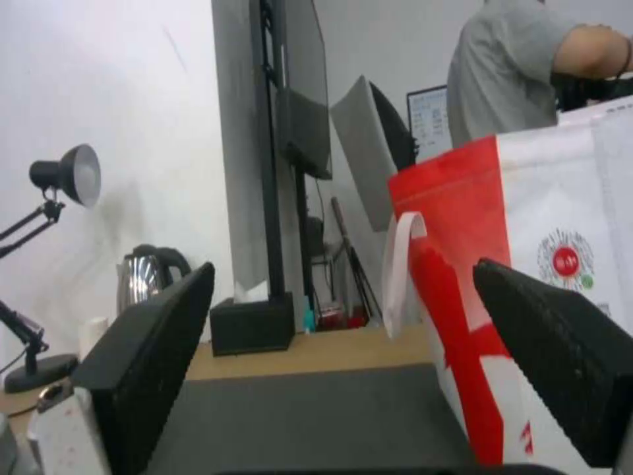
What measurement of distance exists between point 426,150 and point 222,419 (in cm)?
248.5

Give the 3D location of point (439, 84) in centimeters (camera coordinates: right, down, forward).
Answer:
(105.0, -103.1, 278.8)

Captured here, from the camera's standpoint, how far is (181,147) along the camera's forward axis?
3.120ft

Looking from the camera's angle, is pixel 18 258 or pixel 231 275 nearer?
pixel 231 275

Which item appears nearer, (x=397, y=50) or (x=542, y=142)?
(x=542, y=142)

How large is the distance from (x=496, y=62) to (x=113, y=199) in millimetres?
1225

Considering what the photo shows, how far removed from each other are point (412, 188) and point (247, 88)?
0.932m

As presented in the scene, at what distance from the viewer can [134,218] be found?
988mm

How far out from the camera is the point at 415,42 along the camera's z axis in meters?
2.803

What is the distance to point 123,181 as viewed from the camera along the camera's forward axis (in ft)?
3.234

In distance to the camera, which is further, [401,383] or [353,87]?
[353,87]

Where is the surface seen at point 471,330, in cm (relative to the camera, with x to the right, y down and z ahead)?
(15.3, 6.8, 32.4)

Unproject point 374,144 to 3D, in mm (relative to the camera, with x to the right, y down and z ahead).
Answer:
(308, -403, 1774)

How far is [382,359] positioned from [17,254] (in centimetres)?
120.7

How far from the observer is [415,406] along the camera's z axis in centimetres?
52.0

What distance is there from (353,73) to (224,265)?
239.2 cm

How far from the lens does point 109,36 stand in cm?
96.6

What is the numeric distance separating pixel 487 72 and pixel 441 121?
68.31 inches

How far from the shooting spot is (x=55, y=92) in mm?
1005

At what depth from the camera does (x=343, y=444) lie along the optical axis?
0.457 metres

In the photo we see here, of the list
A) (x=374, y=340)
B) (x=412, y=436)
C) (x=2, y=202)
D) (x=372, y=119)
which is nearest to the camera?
(x=412, y=436)

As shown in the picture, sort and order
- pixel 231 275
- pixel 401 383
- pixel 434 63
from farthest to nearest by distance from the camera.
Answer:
1. pixel 434 63
2. pixel 231 275
3. pixel 401 383

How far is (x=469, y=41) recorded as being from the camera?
1033 mm
